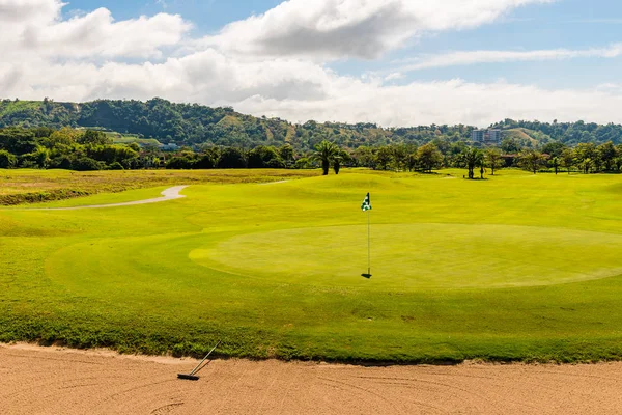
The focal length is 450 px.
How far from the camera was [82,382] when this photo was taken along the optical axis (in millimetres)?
12633

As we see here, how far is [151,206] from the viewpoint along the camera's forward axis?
56.7m

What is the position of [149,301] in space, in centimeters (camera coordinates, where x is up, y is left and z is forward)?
(-364, 626, 1734)

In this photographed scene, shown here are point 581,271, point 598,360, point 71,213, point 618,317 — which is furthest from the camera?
point 71,213

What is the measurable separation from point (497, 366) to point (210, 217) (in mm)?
40062

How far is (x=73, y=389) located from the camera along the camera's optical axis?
1227 cm

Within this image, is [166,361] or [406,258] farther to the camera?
[406,258]

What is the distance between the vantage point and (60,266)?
883 inches

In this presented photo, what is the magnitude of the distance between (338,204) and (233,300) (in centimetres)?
4462

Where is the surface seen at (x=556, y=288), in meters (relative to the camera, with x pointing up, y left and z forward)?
(-3.39, -10.21, 18.61)

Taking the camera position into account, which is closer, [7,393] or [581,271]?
[7,393]

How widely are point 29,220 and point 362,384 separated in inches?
1429

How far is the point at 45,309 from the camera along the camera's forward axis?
16656 millimetres

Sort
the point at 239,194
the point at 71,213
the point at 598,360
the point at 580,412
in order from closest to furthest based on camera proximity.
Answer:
the point at 580,412
the point at 598,360
the point at 71,213
the point at 239,194

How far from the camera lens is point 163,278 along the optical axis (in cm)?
2044

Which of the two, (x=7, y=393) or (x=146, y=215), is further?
(x=146, y=215)

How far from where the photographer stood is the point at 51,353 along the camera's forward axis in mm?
14289

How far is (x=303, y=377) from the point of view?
12.6 m

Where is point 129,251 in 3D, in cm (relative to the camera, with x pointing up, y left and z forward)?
(-256, 1058, 2598)

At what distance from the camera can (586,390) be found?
1189 cm

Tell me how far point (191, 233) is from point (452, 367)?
26080 millimetres

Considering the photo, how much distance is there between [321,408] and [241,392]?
2.29 meters

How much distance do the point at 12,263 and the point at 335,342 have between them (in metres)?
18.4
